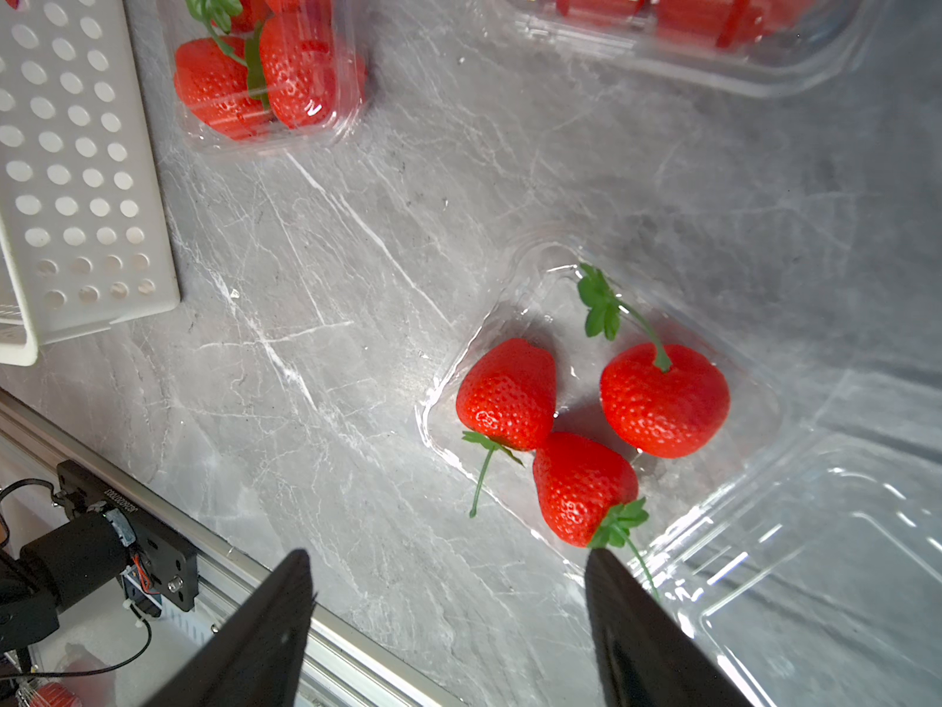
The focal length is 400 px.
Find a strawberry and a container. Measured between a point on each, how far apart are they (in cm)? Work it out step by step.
Strawberry: pixel (667, 410), depth ≈ 13.0 cm
Container: pixel (278, 96), depth ≈ 15.7 cm
Difference in the image plane ≈ 17.9 cm
Depth difference = 15.7 − 13.0 = 2.7 cm
Distance = √(difference in the image plane² + depth difference²) = √(17.9² + 2.7²) = 18.1 cm
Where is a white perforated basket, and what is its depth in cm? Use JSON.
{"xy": [35, 246], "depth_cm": 19.9}
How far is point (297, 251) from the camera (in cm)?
22.1
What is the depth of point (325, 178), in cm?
20.2
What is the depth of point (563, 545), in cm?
19.4
